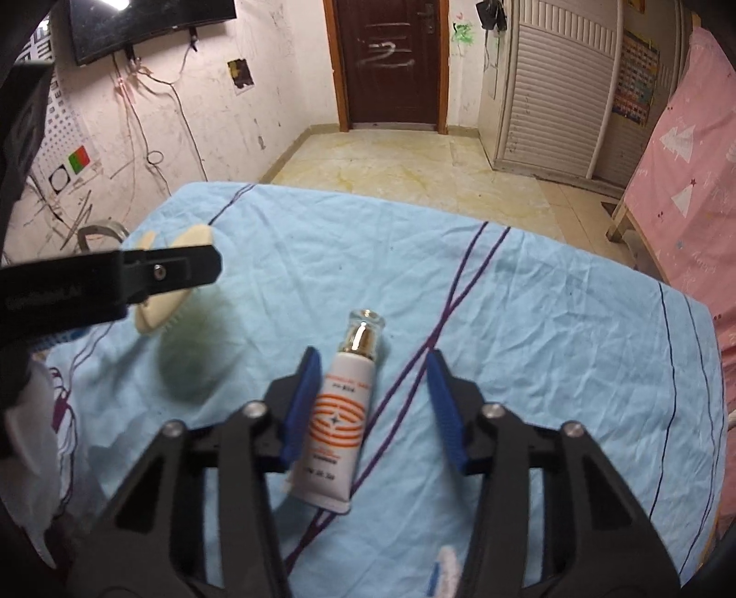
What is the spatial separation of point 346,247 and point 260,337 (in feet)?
0.25

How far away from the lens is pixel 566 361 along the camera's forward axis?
118mm

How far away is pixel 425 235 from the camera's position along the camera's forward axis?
0.578 feet

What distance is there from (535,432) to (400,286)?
10.4cm

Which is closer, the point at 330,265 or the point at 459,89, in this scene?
the point at 330,265

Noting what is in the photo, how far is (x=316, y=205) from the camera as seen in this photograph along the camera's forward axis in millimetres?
206

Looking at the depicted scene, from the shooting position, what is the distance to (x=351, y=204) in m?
0.20

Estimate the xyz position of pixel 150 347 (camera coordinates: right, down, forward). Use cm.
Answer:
(-14.2, 3.7, 13.7)

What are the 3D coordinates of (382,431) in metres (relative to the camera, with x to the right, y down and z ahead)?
(0.004, 0.059, 0.109)

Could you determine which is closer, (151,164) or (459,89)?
(151,164)

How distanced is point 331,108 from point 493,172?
144.3 centimetres

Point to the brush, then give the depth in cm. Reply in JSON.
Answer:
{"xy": [166, 303], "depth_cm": 10.4}

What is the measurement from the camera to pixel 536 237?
0.556 feet

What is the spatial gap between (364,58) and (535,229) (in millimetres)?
1800

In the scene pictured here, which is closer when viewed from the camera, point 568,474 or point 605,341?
point 568,474

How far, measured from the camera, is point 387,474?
0.10 m

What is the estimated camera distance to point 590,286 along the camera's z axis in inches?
5.56

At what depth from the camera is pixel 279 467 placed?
0.205 ft

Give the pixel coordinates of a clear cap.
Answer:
(365, 323)
